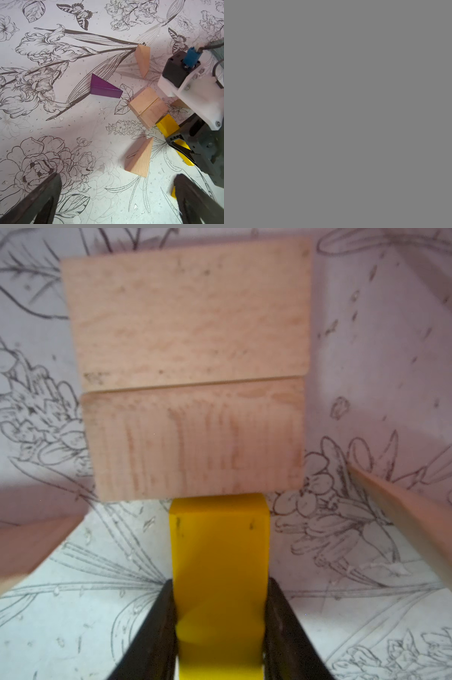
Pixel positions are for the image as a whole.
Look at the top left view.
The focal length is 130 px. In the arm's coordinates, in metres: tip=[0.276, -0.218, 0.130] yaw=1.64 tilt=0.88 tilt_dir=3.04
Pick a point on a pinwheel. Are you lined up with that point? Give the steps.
Pinwheel: pixel (148, 107)
Where the gripper would land if lowered vertically: (104, 172)
Gap right in the image ~ 0.079 m
Gap up in the image ~ 0.106 m
Image right, in the arm's axes = (cos(yaw), sin(yaw)) = (cos(1.64), sin(1.64)) = (-0.069, 0.998)
Image up, in the arm's axes = (-sin(yaw), cos(yaw)) = (-0.998, -0.069)
Move = gap right * image right + gap up * image up = 0.079 * (-0.069, 0.998) + 0.106 * (-0.998, -0.069) = (-0.111, 0.072) m
Target = tip + move = (0.276, -0.218) + (-0.111, 0.072) = (0.165, -0.146) m
Distance to move = sqrt((-0.111)**2 + 0.072**2) = 0.132 m
Lined up (within 0.02 m)? 0.132 >= 0.02, so no
